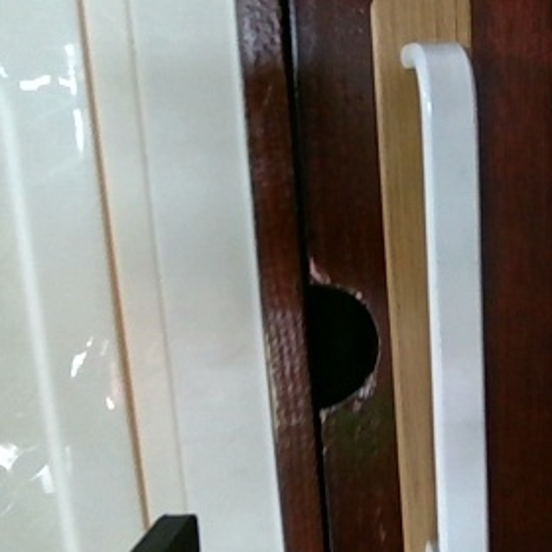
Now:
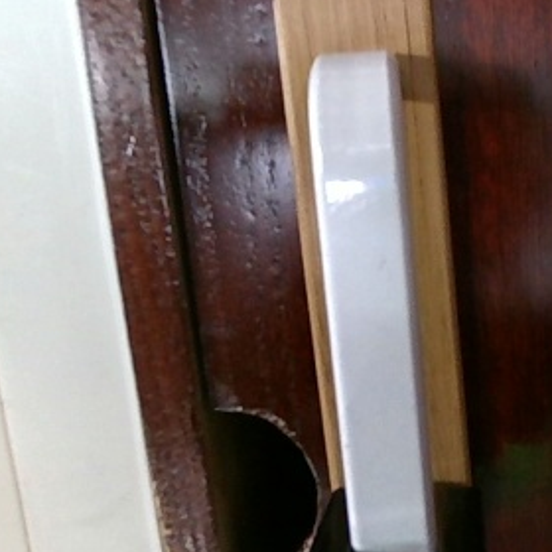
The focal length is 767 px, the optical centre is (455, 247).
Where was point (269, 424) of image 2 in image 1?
[348, 295]
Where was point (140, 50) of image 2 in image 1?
[278, 32]
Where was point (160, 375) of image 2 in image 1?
[274, 259]
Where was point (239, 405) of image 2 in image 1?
[328, 280]
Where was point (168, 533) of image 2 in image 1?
[274, 372]
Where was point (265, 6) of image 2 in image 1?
[363, 10]
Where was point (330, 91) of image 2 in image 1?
[432, 67]
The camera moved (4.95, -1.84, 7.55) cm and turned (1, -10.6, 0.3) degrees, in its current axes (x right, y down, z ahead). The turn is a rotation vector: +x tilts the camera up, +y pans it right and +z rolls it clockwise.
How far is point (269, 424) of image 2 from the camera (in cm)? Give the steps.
Match in image 1: (348, 295)
Lens distortion: small
Corrected for the turn = (348, 295) rotated by (-1, 10.6, -0.3) degrees = (491, 308)
Disparity in x = 491 - 269 = 222 px
Pixels from centre = 491 - 455 = 36 px
Depth = (focal length * move right - pixels from centre * move ahead) / disparity = (767 * 4.95 - 36 * 7.55) / 222 = (3796.65 - 271.8) / 222 = 3524.85 / 222 = 15.9 cm
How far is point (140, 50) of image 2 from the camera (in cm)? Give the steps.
Match in image 1: (278, 32)
Lens distortion: small
Corrected for the turn = (278, 32) rotated by (-1, 10.6, -0.3) degrees = (422, 52)
Disparity in x = 422 - 140 = 282 px
Pixels from centre = 422 - 455 = -33 px
Depth = (focal length * move right - pixels from centre * move ahead) / disparity = (767 * 4.95 - (-33) * 7.55) / 282 = (3796.65 - (-249.15)) / 282 = 4045.8 / 282 = 14.3 cm
